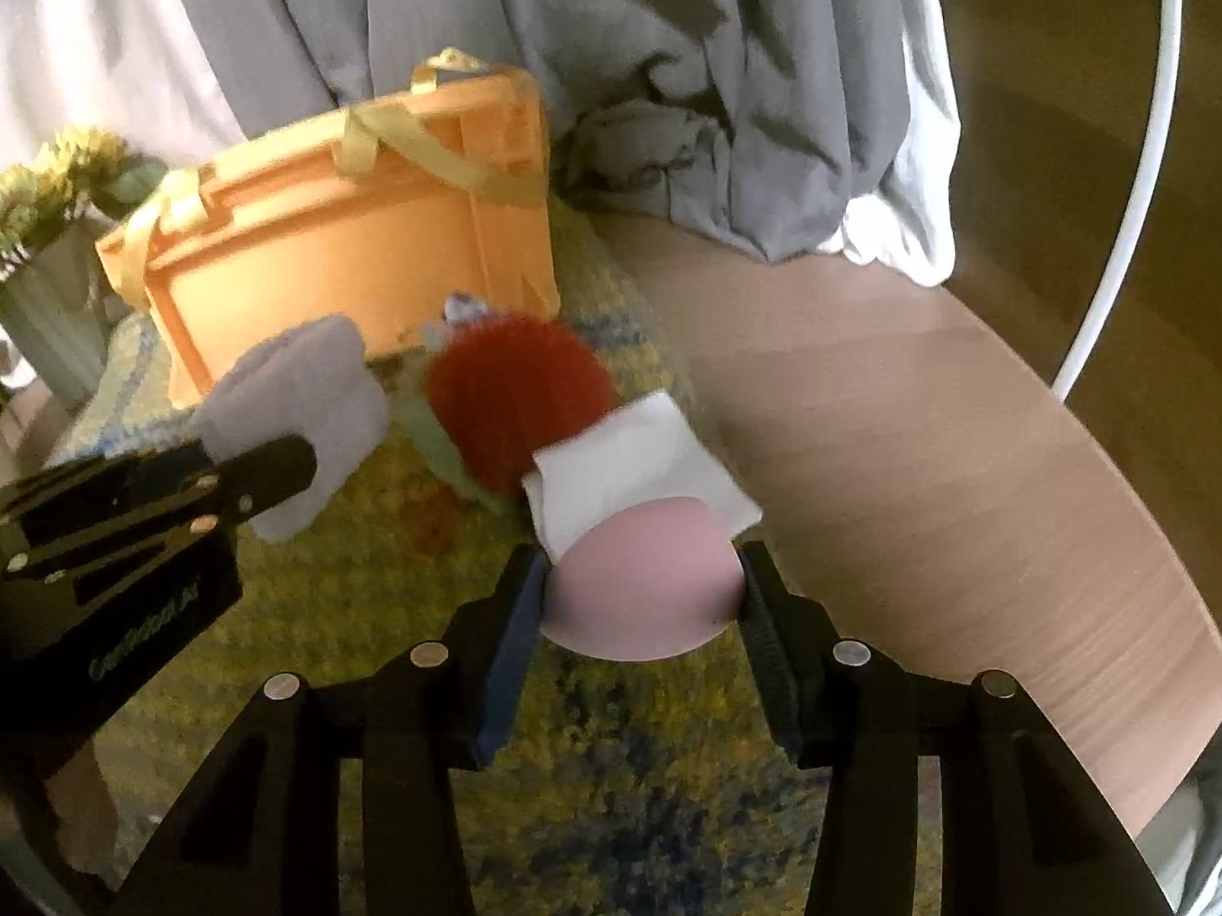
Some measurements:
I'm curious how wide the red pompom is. approx. 6.4 centimetres
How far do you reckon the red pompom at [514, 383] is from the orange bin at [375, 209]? approx. 14.2 centimetres
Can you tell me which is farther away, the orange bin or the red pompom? the orange bin
